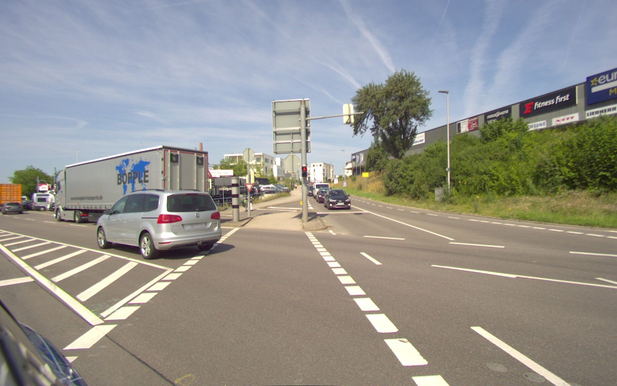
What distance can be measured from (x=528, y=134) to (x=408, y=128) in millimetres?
18462

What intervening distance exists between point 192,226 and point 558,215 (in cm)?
1606

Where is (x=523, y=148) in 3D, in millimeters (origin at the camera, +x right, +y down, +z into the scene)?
(16866, -3257, 24588)

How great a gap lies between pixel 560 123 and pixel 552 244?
1446 inches

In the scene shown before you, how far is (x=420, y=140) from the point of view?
6713cm

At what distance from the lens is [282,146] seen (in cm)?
1683

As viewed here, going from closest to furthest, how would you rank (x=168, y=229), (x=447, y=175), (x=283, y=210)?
(x=168, y=229), (x=447, y=175), (x=283, y=210)

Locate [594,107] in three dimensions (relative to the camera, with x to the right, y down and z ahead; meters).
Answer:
(32.11, -9.02, 35.37)

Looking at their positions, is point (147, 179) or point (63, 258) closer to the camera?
point (63, 258)

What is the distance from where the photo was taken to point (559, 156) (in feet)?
64.3

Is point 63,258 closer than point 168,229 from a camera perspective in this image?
No

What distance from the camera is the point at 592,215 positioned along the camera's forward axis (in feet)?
48.5

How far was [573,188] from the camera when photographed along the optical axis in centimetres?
1975

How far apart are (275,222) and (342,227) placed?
4868 millimetres

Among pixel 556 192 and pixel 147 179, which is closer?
pixel 147 179

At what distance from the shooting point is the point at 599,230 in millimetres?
12375

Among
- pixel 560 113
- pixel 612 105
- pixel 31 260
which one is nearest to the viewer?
pixel 31 260

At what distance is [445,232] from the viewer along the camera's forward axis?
12.3m

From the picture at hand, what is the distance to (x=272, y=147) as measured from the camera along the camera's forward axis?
662 inches

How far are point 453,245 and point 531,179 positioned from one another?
612 inches

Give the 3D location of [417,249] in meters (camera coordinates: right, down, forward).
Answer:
(3.24, 1.57, 9.09)

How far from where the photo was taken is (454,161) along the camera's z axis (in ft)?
86.0

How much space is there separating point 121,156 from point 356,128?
32.5 meters
